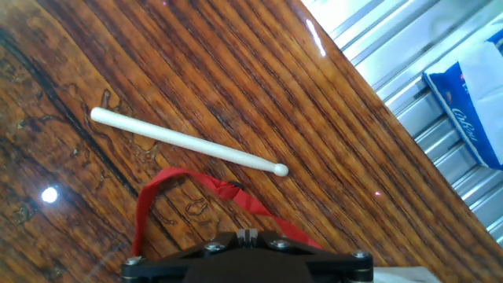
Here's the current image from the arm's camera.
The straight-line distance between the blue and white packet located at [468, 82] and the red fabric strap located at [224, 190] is 0.284 m.
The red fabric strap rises 0.022 m from the table.
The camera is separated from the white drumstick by 0.382 m.
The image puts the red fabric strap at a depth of 0.398 m.
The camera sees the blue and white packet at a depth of 0.375 m.
